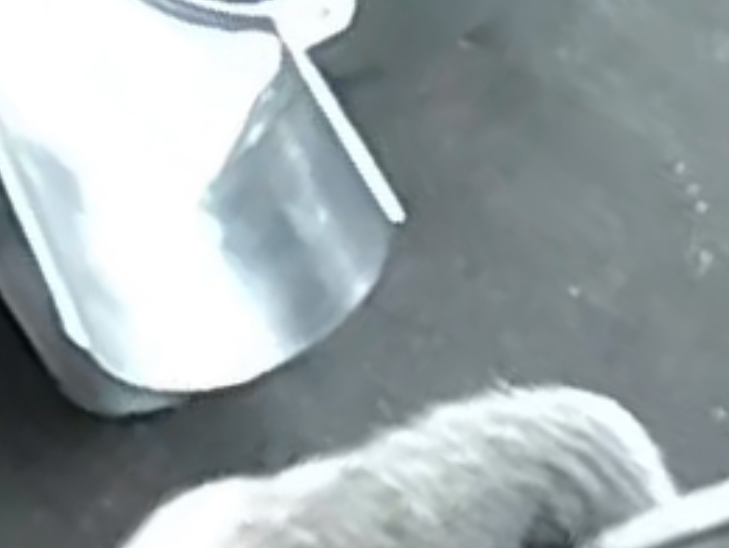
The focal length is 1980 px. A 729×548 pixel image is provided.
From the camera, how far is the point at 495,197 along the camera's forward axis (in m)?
0.425

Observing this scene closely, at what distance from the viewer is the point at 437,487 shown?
0.241 meters

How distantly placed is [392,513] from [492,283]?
175mm

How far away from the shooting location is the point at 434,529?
0.784ft

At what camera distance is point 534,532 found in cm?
24.0

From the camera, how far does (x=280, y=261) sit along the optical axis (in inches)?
14.35

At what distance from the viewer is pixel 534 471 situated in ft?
0.793

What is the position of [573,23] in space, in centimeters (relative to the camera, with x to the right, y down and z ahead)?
(4.7, -5.7, 45.0)

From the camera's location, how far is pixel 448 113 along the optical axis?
0.436 metres

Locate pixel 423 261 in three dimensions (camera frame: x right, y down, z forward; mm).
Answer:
(12, -3, 416)

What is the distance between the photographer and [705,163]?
42.7 cm

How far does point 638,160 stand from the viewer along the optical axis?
42.9 cm

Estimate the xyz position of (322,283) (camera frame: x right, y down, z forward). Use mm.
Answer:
(-8, 2, 358)
